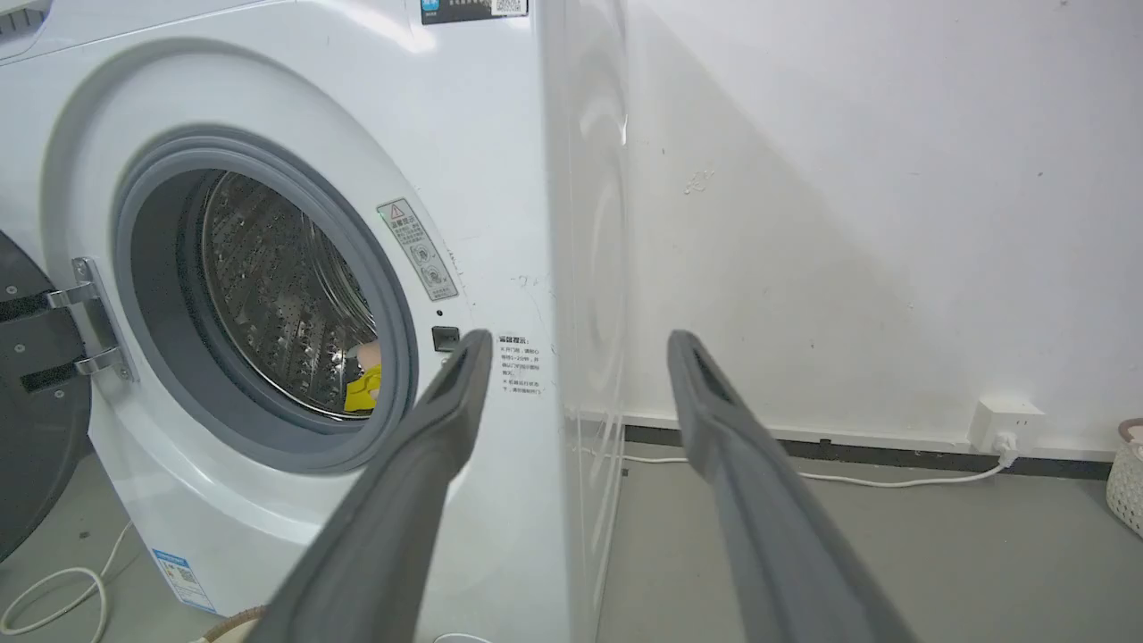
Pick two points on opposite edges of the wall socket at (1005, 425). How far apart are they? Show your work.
True size ~ 12.0 cm
Opposite edges: (971, 423), (1043, 428)
Apparent size = sqrt((1043 - 971)**2 + (428 - 423)**2) = 72 px
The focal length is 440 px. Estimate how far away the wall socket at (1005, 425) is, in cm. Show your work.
Depth = focal length * true size / apparent size = 440 * 12.0 / 72 = 73.3 cm
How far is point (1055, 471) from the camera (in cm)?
77.9
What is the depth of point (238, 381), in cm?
52.4
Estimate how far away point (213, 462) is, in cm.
49.7
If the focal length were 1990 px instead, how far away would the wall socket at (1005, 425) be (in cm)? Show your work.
Depth = focal length * true size / apparent size = 1990 * 12.0 / 72 = 331.7 cm
